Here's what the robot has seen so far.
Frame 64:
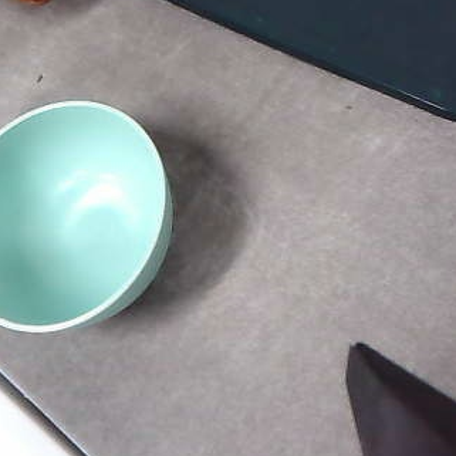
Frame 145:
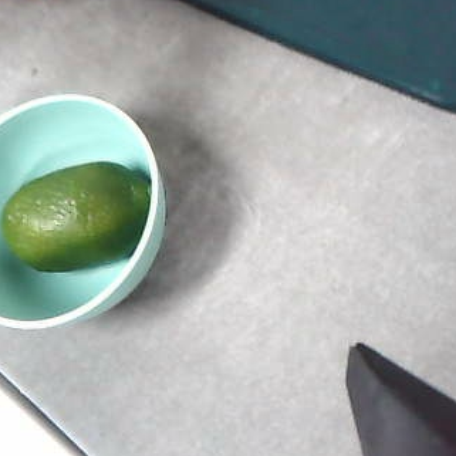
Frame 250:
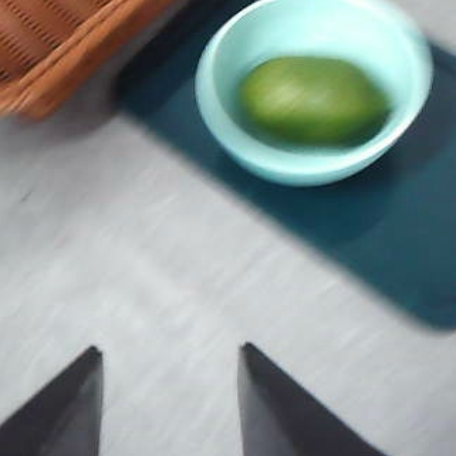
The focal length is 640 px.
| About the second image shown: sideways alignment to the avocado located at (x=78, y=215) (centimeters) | left 4.3 |
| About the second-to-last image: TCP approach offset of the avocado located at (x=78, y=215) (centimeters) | 18.2 |
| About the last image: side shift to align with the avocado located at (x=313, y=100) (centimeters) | right 7.9 |
